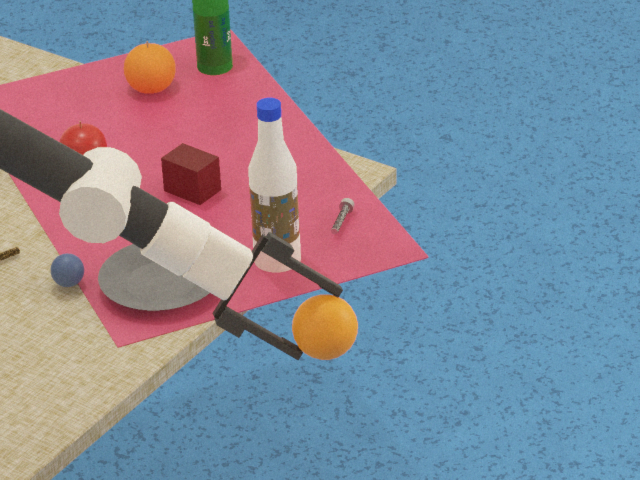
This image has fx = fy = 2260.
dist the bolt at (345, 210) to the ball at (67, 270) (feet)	1.2
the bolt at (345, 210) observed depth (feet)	9.7
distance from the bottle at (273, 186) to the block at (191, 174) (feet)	0.7
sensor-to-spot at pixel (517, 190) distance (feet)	14.0
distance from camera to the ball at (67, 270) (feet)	9.3
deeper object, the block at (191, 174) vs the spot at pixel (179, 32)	spot at pixel (179, 32)
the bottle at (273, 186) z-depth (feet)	9.2
